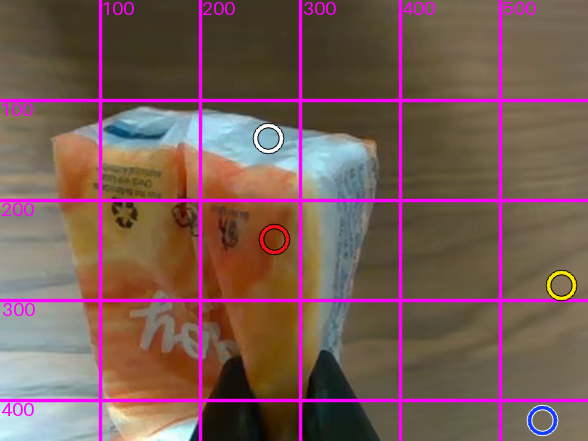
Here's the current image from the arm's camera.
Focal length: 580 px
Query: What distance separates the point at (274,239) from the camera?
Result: Depth: 7.8 centimeters.
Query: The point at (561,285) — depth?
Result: The depth is 31.5 centimeters.
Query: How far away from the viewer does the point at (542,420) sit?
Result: About 31.6 centimeters from the camera.
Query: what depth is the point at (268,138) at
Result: It's 9.3 centimeters away.
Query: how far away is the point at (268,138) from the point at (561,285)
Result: Approximately 27.0 centimeters.
